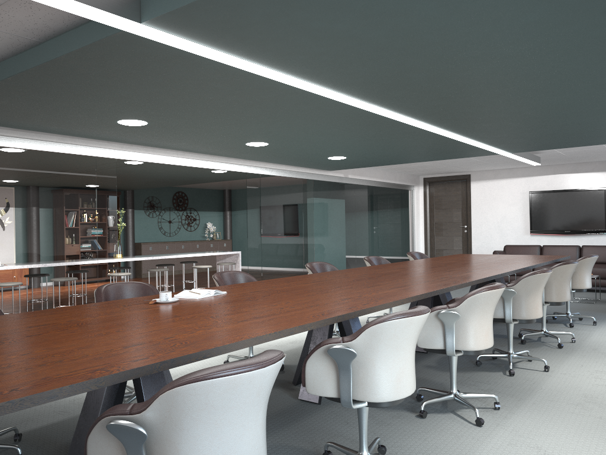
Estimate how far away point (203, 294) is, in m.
3.122
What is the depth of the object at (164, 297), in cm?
287.5
